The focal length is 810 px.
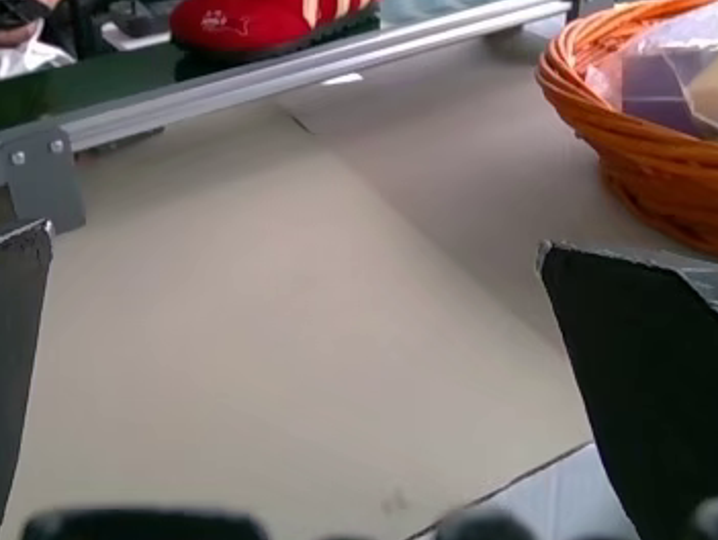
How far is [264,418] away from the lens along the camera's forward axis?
315mm

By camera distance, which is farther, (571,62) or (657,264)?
(571,62)

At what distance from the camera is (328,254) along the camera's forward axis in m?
0.41

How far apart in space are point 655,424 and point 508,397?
24.0 cm

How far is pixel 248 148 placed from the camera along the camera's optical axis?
52.0cm

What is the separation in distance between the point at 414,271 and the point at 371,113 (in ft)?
0.62

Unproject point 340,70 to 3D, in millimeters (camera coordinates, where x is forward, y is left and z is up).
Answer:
(478, 11, 118)

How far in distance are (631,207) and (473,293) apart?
0.09 meters

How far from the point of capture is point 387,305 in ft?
1.23

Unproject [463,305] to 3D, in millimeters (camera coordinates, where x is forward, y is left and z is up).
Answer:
(374, -45, -16)

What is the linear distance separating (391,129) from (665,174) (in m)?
0.22

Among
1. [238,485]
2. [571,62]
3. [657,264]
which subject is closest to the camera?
[657,264]

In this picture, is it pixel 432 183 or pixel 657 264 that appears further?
pixel 432 183

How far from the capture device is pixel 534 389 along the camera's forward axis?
32.6 cm

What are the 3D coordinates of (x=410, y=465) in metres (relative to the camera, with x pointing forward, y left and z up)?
(0.294, -0.017, -0.068)

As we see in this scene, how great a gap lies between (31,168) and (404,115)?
10.26 inches

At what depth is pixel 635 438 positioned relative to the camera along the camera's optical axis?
90 millimetres

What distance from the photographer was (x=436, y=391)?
1.070 ft

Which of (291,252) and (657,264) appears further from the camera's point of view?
(291,252)

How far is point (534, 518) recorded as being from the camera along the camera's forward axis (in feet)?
0.78

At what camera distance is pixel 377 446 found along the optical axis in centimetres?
30.2

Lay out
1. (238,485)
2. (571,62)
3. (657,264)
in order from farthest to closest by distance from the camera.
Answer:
(571,62)
(238,485)
(657,264)

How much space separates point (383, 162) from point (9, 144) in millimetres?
223
